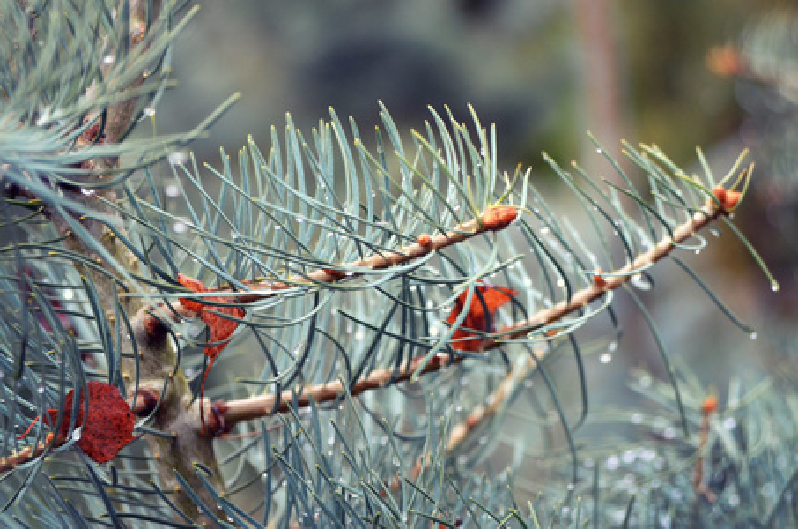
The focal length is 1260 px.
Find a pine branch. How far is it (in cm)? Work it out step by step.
Position in the image: (444, 360)
Edges: (212, 427), (726, 212)
Size in pixels = sqrt((726 - 212)^2 + (427 - 212)^2) = 557 px
True size: about 15.7 cm
Depth = focal length * true size / size in pixels = 1260 * 15.7 / 557 = 35.5 cm
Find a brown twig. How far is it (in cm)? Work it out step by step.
Position in the image: (701, 448)
Edges: (700, 494), (709, 395)
Size in pixels = sqrt((709 - 700)^2 + (494 - 395)^2) = 99 px
True size: about 3.8 cm
Depth = focal length * true size / size in pixels = 1260 * 3.8 / 99 = 48.4 cm
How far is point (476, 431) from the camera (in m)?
0.443
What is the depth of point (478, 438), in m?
0.437
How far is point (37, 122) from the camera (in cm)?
28.4
